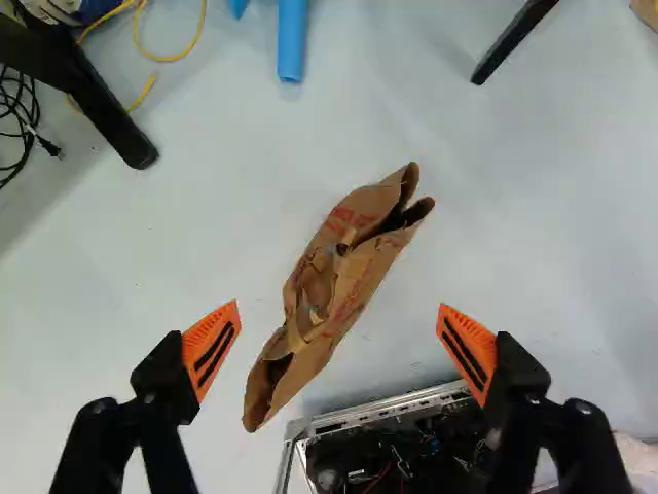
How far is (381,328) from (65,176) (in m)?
0.890

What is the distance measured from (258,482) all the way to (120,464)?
2.791ft

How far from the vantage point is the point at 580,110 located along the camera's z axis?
0.594m

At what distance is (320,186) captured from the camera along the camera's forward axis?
1.985 ft

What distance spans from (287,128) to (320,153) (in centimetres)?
9.8

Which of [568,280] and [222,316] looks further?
[568,280]

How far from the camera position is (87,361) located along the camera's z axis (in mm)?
652

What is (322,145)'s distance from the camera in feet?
1.946

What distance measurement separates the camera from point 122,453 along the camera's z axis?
0.103 m

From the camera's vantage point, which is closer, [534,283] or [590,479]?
[590,479]

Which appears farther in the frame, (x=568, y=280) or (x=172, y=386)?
(x=568, y=280)

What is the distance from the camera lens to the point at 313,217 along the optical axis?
614mm

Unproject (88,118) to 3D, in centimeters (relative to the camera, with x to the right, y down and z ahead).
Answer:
(-55.0, -30.2, 52.3)

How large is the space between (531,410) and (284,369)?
0.284 metres

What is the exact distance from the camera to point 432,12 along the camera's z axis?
1.841ft

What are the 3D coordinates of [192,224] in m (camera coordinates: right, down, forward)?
(-0.363, -0.078, 0.612)

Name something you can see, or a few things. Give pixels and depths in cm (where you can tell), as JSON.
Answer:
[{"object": "pale floor", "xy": [535, 227], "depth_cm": 62.5}, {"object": "brown paper bag", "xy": [355, 285]}]

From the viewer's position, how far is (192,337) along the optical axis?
0.137m
